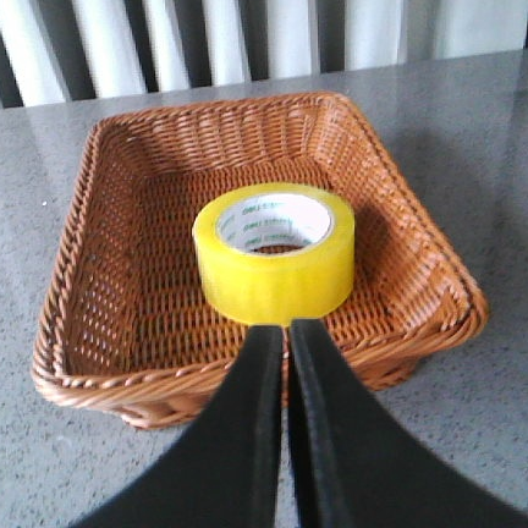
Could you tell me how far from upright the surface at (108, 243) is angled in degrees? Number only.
24
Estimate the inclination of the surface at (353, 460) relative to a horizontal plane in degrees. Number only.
22
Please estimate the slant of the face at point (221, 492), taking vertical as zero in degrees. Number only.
67
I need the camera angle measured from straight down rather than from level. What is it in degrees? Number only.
51
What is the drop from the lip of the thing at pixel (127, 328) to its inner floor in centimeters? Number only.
5.9
